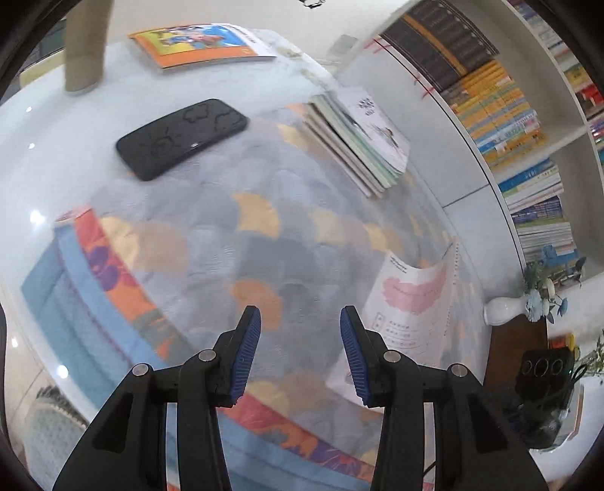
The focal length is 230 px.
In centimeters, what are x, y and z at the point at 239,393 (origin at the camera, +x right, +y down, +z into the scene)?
(-2.2, 5.2, 7.3)

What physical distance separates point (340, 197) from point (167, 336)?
0.275 meters

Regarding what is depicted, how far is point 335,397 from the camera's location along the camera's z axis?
0.723 ft

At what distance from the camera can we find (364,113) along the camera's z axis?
323 millimetres

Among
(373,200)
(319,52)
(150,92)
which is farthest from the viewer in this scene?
(319,52)

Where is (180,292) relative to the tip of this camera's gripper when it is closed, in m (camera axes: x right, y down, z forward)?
(-0.102, -0.001, 0.048)

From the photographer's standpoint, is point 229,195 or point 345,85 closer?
point 229,195

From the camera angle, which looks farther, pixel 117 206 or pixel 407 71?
pixel 407 71

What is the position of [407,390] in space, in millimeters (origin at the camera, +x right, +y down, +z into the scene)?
(34, 44, 59)

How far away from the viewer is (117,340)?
134 mm

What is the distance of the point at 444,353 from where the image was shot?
0.360m

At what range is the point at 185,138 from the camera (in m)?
0.223

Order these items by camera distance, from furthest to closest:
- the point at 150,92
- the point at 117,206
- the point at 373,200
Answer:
the point at 373,200, the point at 150,92, the point at 117,206

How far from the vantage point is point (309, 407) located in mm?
202

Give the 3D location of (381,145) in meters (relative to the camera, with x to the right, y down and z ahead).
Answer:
(0.121, -0.159, 0.308)

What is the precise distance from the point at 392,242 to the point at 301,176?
182 mm

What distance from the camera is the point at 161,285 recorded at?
17.1cm

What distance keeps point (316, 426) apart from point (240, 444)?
8.5 centimetres

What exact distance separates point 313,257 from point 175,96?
11.52 inches

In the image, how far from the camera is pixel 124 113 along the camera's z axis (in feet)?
0.621

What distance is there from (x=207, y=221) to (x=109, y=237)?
0.326 ft

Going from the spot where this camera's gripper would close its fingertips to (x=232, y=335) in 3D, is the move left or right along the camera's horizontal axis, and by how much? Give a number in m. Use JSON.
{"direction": "left", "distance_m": 0.029}

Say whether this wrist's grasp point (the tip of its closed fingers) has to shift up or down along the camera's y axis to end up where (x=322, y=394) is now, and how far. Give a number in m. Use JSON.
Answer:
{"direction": "down", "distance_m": 0.117}

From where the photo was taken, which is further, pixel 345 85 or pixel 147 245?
pixel 345 85

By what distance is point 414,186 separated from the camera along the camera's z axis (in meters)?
0.498

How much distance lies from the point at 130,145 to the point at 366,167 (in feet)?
1.007

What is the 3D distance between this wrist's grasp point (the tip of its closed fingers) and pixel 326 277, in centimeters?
13.8
